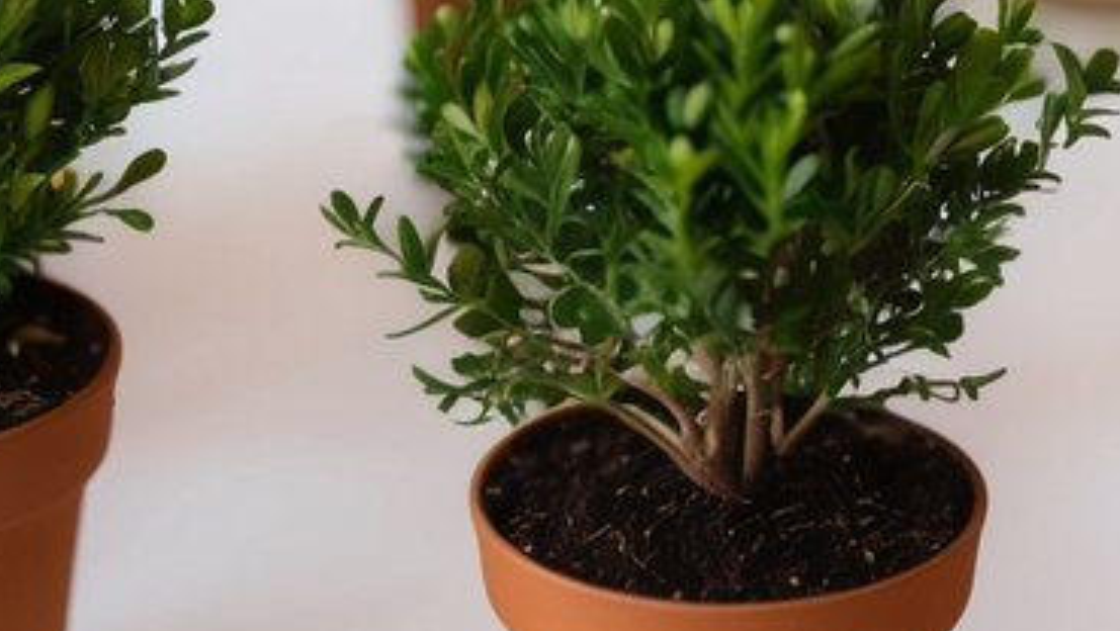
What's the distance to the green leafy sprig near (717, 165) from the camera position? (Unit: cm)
around 98.9 centimetres
